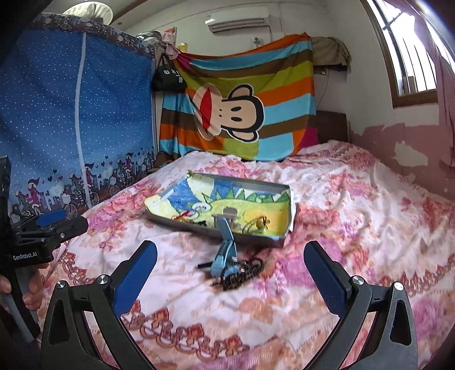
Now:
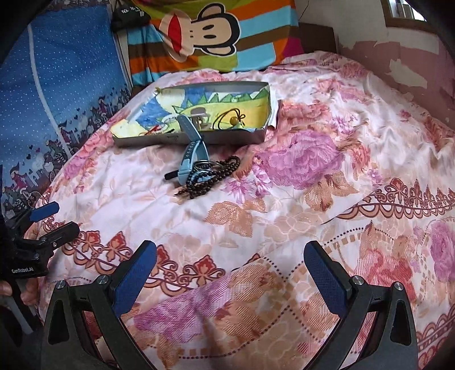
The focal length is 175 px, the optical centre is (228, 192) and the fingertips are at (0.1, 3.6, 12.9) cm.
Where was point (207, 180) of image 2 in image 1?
[237, 277]
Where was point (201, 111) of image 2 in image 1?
[233, 212]
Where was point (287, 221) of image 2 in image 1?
[299, 313]
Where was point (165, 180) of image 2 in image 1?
[197, 268]
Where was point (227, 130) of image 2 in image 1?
[255, 235]
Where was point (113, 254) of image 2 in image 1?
[157, 324]
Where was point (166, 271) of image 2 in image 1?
[200, 343]
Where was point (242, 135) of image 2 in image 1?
[266, 241]
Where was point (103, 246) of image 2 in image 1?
[145, 315]
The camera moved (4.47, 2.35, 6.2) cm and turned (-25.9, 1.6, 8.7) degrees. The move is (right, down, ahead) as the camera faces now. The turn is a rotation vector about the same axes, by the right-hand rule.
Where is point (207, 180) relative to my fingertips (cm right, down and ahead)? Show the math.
In image 1: (237, 277)
Lens distortion: too large to triangulate
Depth by eye ≈ 21.3 cm
Right of the camera = (x - centre x) * depth / focal length = (207 - 228) * 21.3 / 175 = -2.6 cm
Down from the camera = (y - centre y) * depth / focal length = (180 - 192) * 21.3 / 175 = -1.5 cm
From the fingertips = (right, down, depth) - fingertips = (-2.6, -1.5, 21.3) - (0.1, 3.6, 12.9) = (-2.7, -5.1, 8.4) cm
If I closed now, would that point be between the fingertips? no
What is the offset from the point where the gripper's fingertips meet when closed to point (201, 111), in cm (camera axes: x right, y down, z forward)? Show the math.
In image 1: (233, 212)
Lens distortion: too large to triangulate
Depth by eye ≈ 30.5 cm
Right of the camera ≈ -5.1 cm
Down from the camera ≈ -15.3 cm
From the fingertips = (right, down, depth) - fingertips = (-5.1, -15.3, 30.5) - (0.1, 3.6, 12.9) = (-5.2, -18.9, 17.6) cm
If I closed now, would that point be between the fingertips? no
